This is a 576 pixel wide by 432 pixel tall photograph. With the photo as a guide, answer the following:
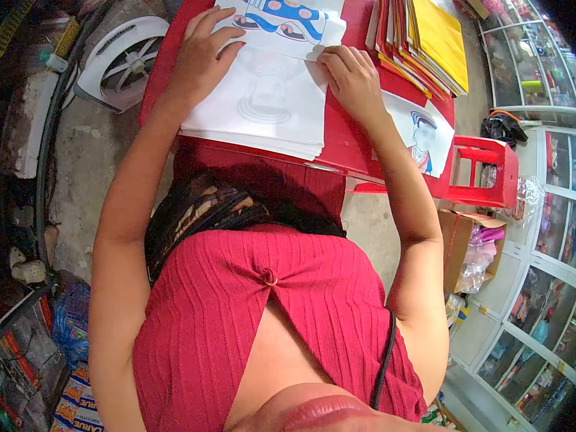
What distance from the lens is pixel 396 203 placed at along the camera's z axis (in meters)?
0.329

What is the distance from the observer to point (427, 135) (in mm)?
342

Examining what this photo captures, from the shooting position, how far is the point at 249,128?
0.278 m

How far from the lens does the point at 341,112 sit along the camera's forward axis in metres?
0.325

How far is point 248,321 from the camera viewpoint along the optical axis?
0.504 feet

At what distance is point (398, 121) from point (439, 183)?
7.44 inches

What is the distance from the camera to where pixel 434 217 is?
0.296 meters

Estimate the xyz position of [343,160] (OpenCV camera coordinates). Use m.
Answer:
(0.092, -0.092, 0.352)

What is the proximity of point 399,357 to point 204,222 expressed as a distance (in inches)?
10.79

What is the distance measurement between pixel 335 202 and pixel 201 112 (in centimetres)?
28.9

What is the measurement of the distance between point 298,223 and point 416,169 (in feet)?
0.737

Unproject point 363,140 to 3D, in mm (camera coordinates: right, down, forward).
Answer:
(125, -126, 338)

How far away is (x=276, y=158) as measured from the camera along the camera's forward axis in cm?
37.5

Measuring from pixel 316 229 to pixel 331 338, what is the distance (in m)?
0.275

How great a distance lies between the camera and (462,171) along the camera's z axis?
1.048m

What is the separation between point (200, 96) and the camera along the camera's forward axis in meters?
0.238

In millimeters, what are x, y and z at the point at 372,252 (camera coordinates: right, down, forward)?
(408, 172, 1007)
